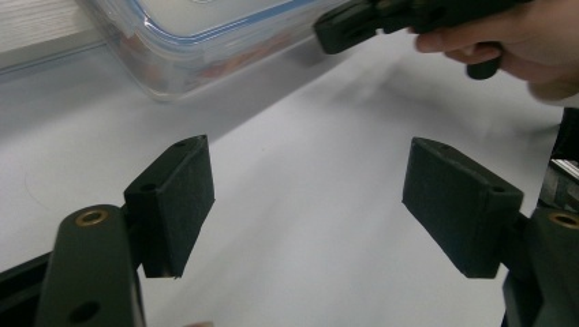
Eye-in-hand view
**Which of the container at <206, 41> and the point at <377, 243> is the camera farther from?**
point at <377, 243>

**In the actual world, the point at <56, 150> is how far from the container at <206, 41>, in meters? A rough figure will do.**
0.10

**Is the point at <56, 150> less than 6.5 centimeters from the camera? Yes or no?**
No

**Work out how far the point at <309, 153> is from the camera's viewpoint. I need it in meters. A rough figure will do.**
0.20

